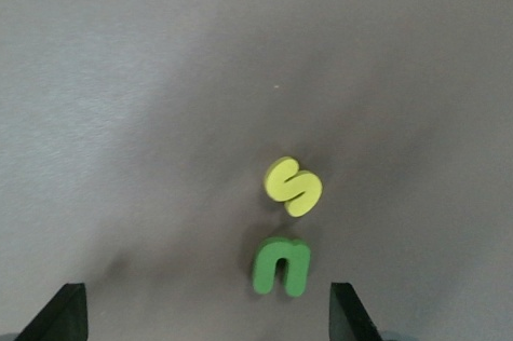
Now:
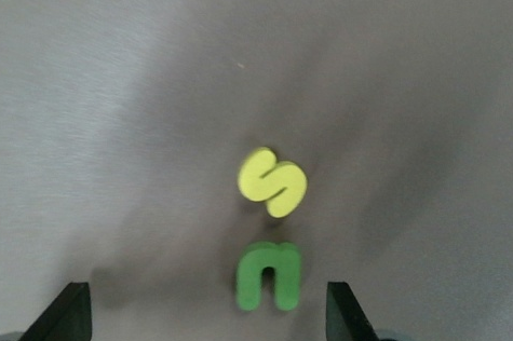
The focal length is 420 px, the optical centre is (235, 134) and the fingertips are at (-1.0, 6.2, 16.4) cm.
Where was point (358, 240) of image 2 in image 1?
[358, 242]
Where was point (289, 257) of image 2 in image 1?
[301, 251]
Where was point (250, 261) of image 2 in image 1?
[267, 252]
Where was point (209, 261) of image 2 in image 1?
[232, 249]
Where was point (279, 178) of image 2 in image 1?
[299, 183]
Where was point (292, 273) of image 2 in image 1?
[301, 265]
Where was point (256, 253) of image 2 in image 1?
[273, 245]
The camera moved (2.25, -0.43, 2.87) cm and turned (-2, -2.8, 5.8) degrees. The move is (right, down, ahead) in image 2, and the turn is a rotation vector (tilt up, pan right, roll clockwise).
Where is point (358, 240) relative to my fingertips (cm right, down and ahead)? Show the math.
In image 1: (358, 242)
Lens distortion: small
Corrected for the turn = (358, 242) rotated by (2, 2.8, -5.8) degrees = (389, 214)
Shift in x = 389 - 358 = 31 px
Pixels from centre = 389 - 235 = 154 px
Depth = (focal length × move right - pixels from centre × move ahead) / shift = (420 × 2.25 - 154 × 2.87) / 31 = (945 - 441.98) / 31 = 503.02 / 31 = 16.2 cm
Right of the camera = (x - centre x) × depth / focal length = (358 - 235) × 16.2 / 420 = 4.7 cm
Down from the camera = (y - centre y) × depth / focal length = (240 - 134) × 16.2 / 420 = 4.1 cm
From the fingertips = (right, down, depth) - fingertips = (4.7, 4.1, 16.2) - (-1.0, 6.2, 16.4) = (5.7, -2.1, -0.2) cm
Between the fingers? no
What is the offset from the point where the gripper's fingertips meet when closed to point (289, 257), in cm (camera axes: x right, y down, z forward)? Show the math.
In image 1: (301, 251)
Lens distortion: small
Corrected for the turn = (301, 251) rotated by (2, 2.8, -5.8) degrees = (332, 228)
Shift in x = 332 - 289 = 43 px
Pixels from centre = 332 - 235 = 97 px
Depth = (focal length × move right - pixels from centre × move ahead) / shift = (420 × 2.25 - 97 × 2.87) / 43 = (945 - 278.39) / 43 = 666.61 / 43 = 15.5 cm
Right of the camera = (x - centre x) × depth / focal length = (289 - 235) × 15.5 / 420 = 2.0 cm
Down from the camera = (y - centre y) × depth / focal length = (257 - 134) × 15.5 / 420 = 4.5 cm
From the fingertips = (right, down, depth) - fingertips = (2.0, 4.5, 15.5) - (-1.0, 6.2, 16.4) = (3.0, -1.7, -0.9) cm
Between the fingers? maybe
